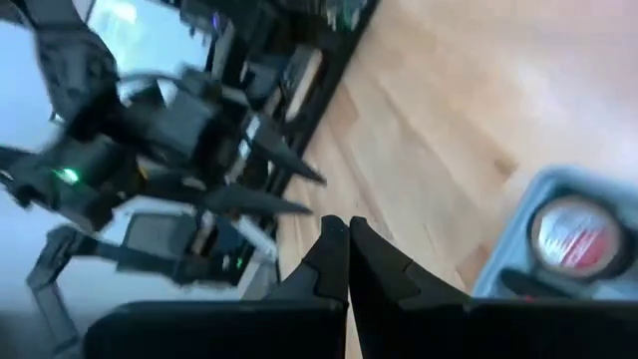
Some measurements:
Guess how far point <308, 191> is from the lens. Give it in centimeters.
53.1 cm

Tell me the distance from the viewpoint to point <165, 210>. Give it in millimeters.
2311 mm

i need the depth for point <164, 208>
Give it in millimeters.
2324 mm

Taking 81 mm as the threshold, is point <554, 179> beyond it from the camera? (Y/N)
Y

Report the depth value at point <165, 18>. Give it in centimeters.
252.2 cm

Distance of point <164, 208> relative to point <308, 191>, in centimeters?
210.8 cm

